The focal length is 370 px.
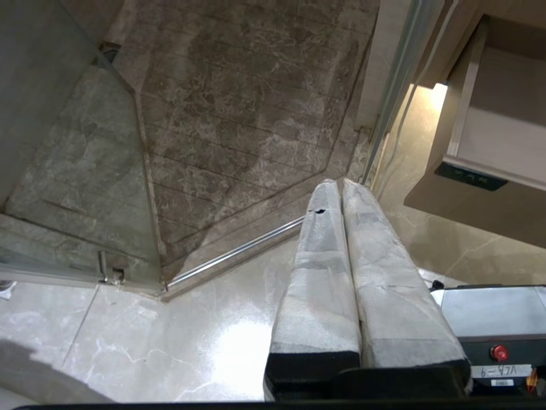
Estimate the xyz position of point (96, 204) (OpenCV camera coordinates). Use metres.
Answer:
(-0.312, -0.001, 0.693)

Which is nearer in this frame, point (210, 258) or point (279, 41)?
point (210, 258)

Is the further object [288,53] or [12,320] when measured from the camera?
[288,53]

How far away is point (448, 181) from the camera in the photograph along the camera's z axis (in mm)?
566

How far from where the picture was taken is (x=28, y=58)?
0.600 m

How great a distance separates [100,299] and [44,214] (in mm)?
403

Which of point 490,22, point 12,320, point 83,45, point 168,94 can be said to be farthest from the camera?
point 168,94

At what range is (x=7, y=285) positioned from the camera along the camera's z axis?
0.928m

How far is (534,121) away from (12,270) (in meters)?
0.895

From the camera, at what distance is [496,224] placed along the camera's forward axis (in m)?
0.646

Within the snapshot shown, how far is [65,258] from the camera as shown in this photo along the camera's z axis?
57.0cm

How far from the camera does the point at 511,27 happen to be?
66.9 centimetres

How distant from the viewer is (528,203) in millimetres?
532

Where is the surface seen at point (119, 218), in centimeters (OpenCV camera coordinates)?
(-29.9, 2.7, 76.2)

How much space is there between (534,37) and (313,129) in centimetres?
51.1

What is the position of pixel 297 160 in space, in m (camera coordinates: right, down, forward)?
(0.064, -0.112, 0.951)

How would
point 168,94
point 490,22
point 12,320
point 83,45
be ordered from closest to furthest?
point 490,22, point 83,45, point 12,320, point 168,94

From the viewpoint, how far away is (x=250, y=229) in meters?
0.905

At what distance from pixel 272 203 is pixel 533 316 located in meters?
0.594

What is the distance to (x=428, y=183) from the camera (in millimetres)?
602

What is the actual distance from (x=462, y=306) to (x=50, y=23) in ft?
2.909

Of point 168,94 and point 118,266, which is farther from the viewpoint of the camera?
point 168,94

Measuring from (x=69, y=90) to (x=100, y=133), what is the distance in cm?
10.0
